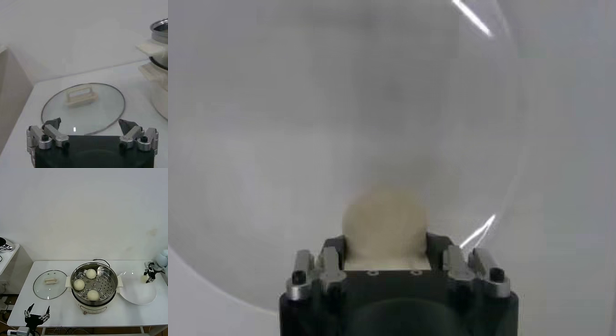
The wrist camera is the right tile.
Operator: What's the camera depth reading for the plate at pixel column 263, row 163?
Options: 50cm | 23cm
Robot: 23cm
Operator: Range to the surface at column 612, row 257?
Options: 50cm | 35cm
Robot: 35cm
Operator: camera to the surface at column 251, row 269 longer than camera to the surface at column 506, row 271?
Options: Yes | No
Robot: No
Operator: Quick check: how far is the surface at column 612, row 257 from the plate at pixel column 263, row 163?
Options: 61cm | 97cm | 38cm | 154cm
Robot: 38cm
